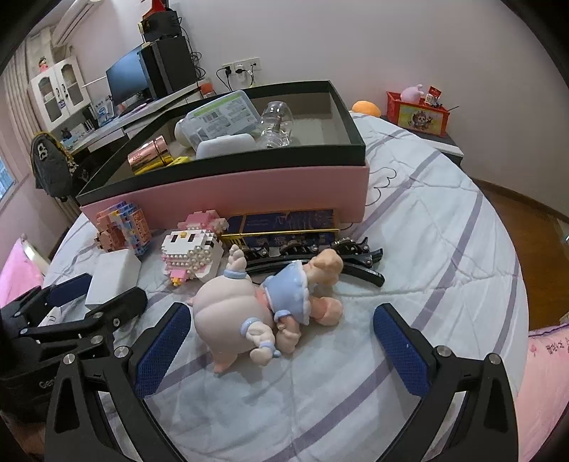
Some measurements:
the surface at (274,171) distance from the surface at (141,161) ... 0.19 m
depth at the surface at (197,363) ... 0.10 m
the surface at (141,161) depth estimate ... 0.21 m
